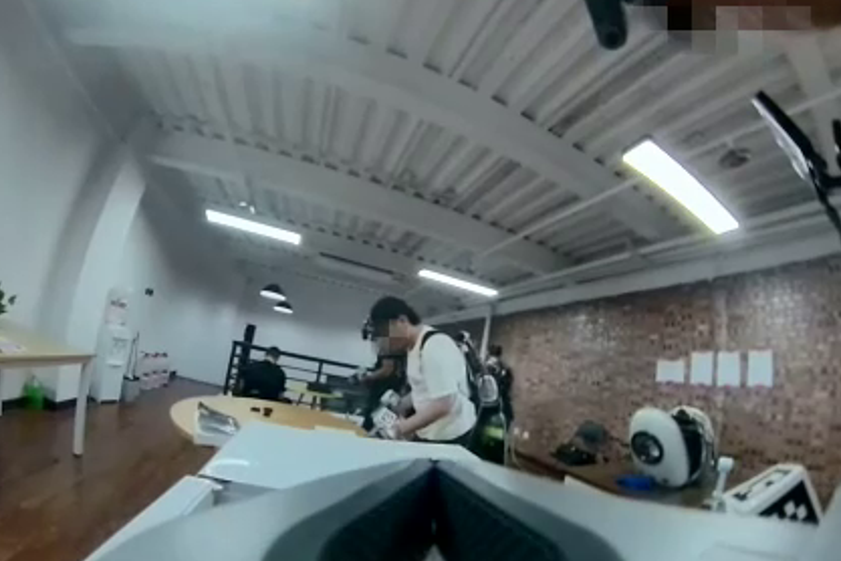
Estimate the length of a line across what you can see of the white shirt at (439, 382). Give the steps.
Real span ≈ 25.7 cm
Endpoints: (411, 388), (467, 377)
Apparent span = sqrt((467 - 411)^2 + (388 - 377)^2) = 57 px
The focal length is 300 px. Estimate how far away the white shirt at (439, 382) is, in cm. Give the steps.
Depth = focal length * real span / apparent span = 300 * 25.7 / 57 = 135.3 cm
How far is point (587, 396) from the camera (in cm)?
325.9
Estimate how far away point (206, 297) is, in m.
4.583
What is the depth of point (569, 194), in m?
2.615
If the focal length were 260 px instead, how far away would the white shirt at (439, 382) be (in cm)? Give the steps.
Depth = focal length * real span / apparent span = 260 * 25.7 / 57 = 117.2 cm
